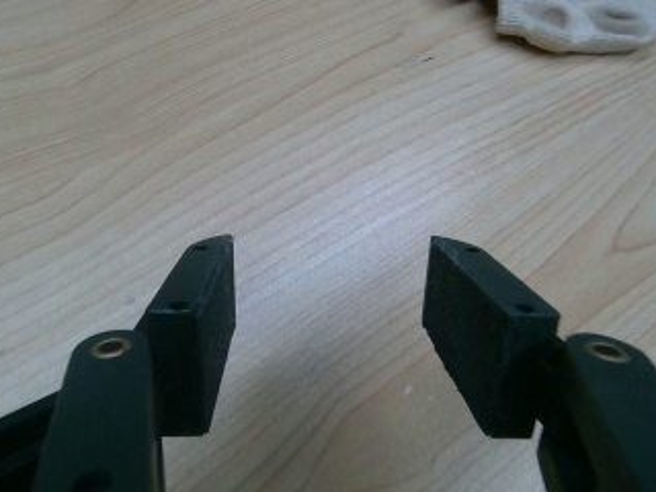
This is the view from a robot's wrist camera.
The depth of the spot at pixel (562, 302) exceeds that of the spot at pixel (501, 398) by 0.071 m.
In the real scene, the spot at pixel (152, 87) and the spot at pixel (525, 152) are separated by 0.154 m, point to point.
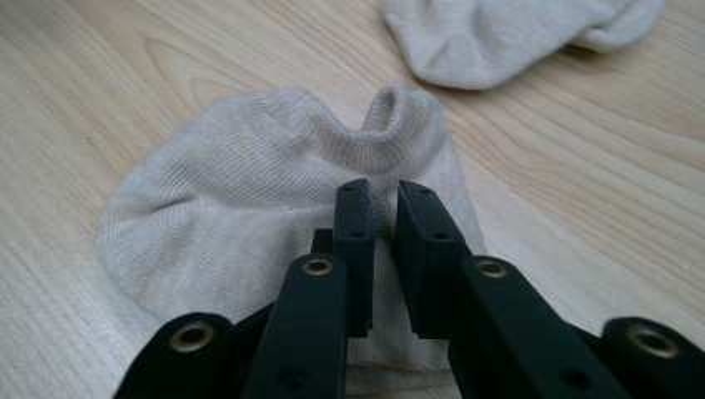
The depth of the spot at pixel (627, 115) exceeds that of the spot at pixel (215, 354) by 0.089 m.
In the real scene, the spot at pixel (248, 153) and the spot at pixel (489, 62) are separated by 0.096 m, point to point.
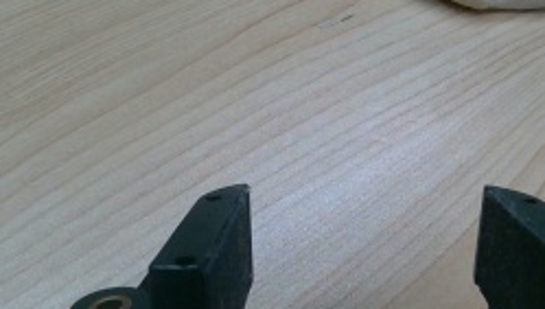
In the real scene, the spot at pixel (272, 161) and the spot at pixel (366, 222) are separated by 0.037 m, point to point.
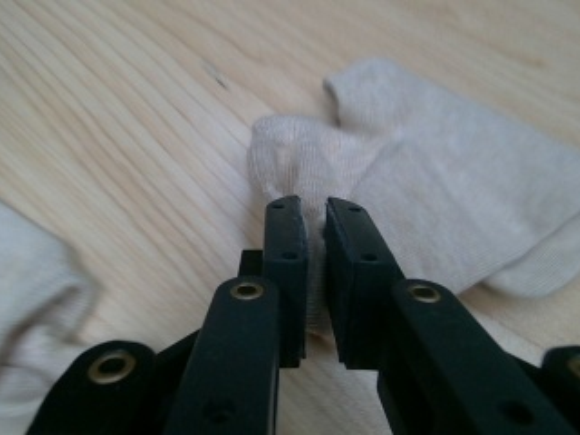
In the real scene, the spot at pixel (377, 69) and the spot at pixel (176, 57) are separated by 0.082 m, point to point.
